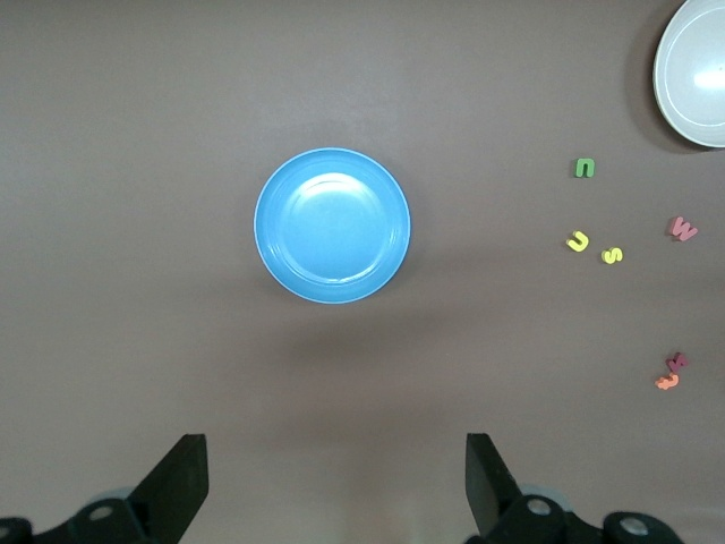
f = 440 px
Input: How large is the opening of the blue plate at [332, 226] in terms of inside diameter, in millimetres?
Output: 185
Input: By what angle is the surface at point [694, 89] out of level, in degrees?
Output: 1
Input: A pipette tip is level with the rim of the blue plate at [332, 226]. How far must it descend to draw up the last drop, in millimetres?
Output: 16
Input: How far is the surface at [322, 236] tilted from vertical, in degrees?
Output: 89
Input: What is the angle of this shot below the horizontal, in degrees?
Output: 78
